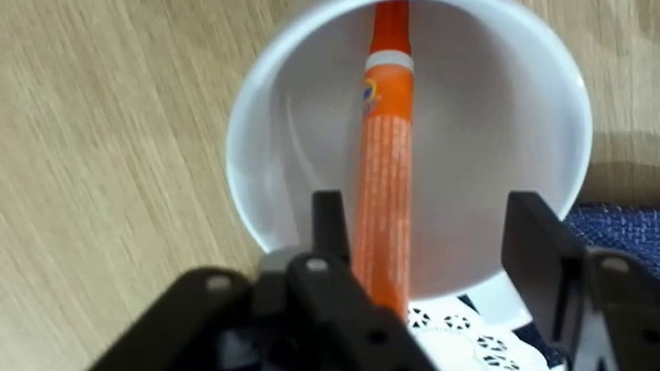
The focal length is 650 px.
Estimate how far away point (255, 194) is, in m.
0.17
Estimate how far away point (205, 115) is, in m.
0.26
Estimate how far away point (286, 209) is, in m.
0.19
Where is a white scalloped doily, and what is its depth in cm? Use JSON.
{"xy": [474, 350], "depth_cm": 28.2}
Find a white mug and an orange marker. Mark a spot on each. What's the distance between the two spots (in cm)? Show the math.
White mug: at (502, 110), depth ≈ 20.0 cm
Orange marker: at (380, 249), depth ≈ 17.5 cm
Difference in the image plane ≈ 5.6 cm
Depth difference = 20.0 - 17.5 = 2.5 cm
Total distance = sqrt(difference in the image plane^2 + depth difference^2) = sqrt(5.6^2 + 2.5^2) = 6.1 cm
